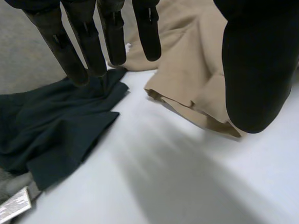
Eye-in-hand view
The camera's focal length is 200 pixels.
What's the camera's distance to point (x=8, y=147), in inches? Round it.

14 inches

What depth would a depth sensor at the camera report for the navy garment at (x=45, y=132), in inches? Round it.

13 inches

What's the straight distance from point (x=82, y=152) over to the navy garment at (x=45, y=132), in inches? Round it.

3 inches

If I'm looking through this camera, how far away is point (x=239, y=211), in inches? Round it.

7 inches

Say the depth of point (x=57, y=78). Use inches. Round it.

25 inches

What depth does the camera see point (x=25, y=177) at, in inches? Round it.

12 inches

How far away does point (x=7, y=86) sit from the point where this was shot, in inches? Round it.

22 inches

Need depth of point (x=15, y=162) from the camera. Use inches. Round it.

13 inches

